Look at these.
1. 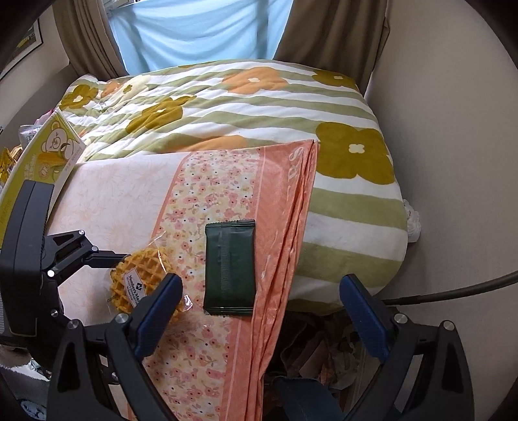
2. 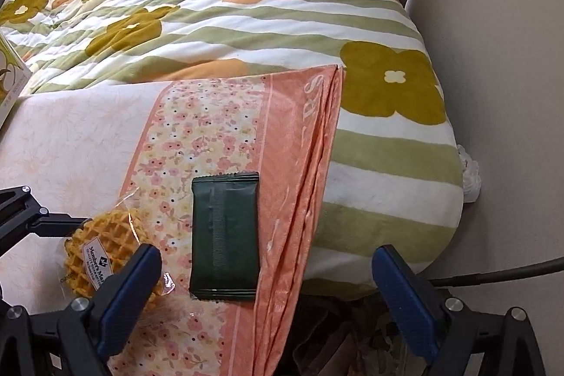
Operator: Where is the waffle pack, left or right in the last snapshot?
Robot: Left
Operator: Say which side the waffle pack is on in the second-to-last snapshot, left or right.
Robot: Left
